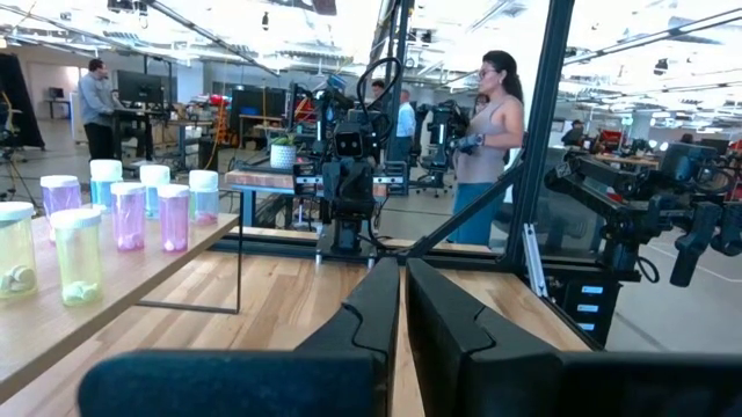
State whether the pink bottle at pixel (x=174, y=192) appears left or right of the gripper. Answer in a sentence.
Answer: Relative to the end effector, the pink bottle at pixel (x=174, y=192) falls on the left.
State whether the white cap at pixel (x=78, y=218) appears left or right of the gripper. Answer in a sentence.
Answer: Relative to the end effector, the white cap at pixel (x=78, y=218) falls on the left.
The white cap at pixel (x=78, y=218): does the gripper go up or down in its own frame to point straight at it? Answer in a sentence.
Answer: For pointing at the white cap at pixel (x=78, y=218), the required vertical shift in the end effector's frame is down.
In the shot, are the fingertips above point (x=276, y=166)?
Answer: No.
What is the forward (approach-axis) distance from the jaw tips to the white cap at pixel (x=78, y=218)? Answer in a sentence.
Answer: Along the gripper's pointing direction, the white cap at pixel (x=78, y=218) lies ahead of the fingertips by 5.3 in.
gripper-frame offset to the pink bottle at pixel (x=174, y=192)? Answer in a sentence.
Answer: Measured from the fingertips in the end effector's frame, the pink bottle at pixel (x=174, y=192) lies 7.6 in to the left, 1.8 in down and 9.0 in forward.
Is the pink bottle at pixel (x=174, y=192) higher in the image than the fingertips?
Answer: Yes.
